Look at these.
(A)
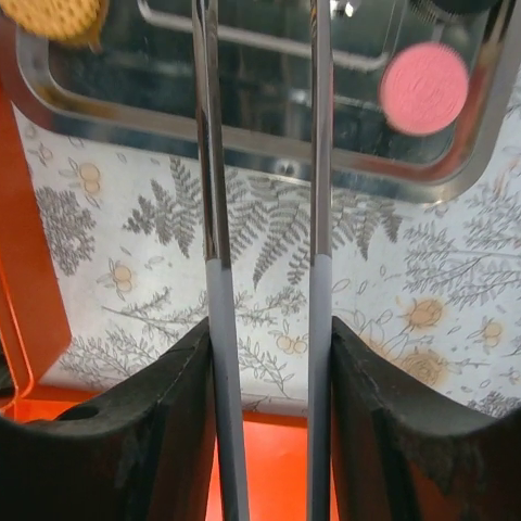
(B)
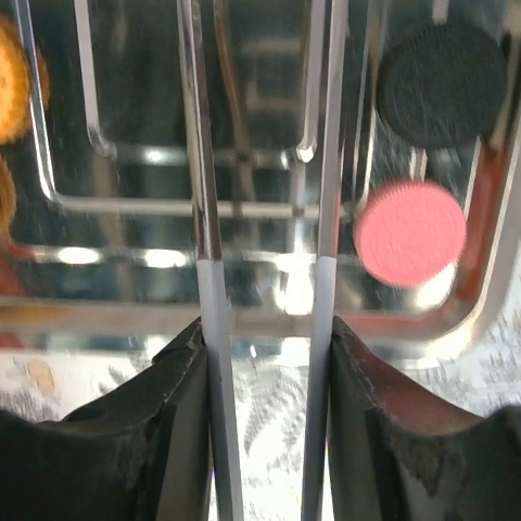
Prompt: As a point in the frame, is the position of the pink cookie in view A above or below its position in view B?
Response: above

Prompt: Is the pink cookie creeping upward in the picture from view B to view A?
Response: yes

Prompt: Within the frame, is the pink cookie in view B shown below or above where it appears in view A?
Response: below

